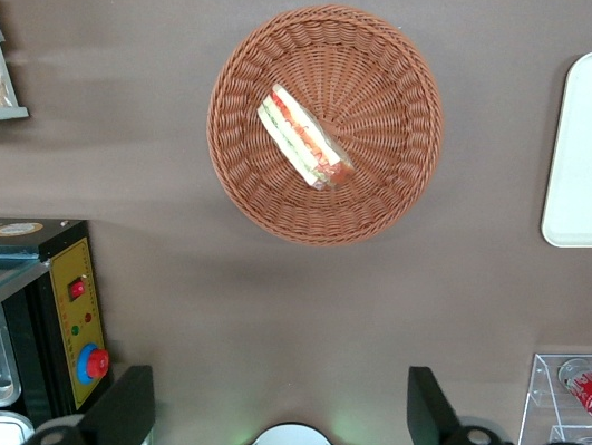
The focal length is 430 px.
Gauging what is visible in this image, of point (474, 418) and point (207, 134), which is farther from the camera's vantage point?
point (474, 418)

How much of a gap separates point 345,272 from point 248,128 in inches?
9.96

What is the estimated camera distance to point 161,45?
578mm

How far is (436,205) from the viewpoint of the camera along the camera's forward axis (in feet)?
2.015

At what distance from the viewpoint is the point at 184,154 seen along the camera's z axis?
2.023 feet

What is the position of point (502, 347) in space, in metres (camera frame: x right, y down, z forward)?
(0.332, 0.201, 0.672)

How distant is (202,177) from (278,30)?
8.90 inches

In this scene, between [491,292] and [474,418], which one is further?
[474,418]

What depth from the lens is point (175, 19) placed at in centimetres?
56.8

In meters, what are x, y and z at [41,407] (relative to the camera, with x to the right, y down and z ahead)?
(-0.347, 0.254, 0.598)

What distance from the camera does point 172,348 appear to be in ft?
2.323

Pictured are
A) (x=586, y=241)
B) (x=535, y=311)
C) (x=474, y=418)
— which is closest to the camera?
(x=586, y=241)

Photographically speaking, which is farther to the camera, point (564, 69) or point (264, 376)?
point (264, 376)

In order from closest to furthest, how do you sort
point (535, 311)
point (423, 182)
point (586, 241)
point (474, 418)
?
point (423, 182), point (586, 241), point (535, 311), point (474, 418)

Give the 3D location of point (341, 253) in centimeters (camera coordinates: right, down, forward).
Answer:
(6.9, 4.7, 64.4)

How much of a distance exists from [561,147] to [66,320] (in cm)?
71.5

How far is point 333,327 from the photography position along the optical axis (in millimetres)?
680

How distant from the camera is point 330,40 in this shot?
0.543m

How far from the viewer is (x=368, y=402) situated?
0.716 meters

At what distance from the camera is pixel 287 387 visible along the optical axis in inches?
28.22

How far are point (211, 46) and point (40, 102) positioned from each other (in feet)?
0.818

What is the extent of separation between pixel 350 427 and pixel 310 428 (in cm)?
7.2

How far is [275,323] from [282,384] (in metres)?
0.114
